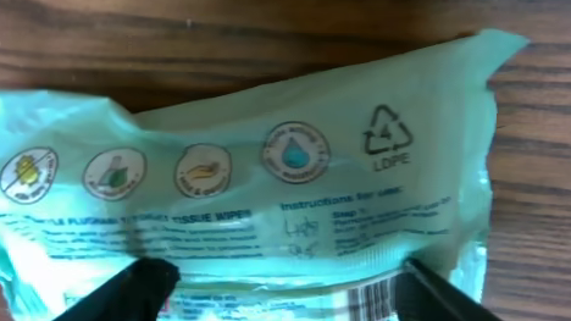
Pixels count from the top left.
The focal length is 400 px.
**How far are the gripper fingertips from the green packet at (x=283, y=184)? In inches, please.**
1.1 in

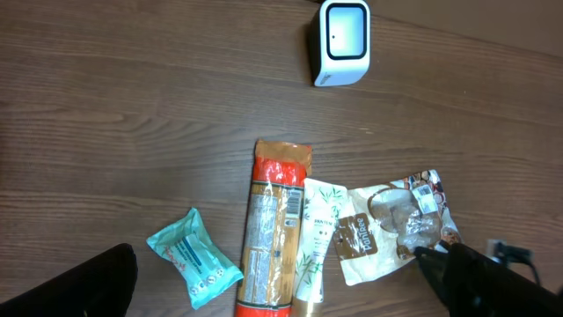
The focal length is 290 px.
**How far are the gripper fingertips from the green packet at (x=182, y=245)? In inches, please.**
13.8 in

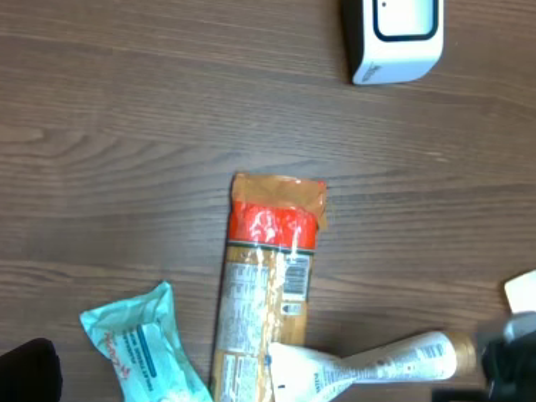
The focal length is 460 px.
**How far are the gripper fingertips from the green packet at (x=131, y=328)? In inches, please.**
13.9 in

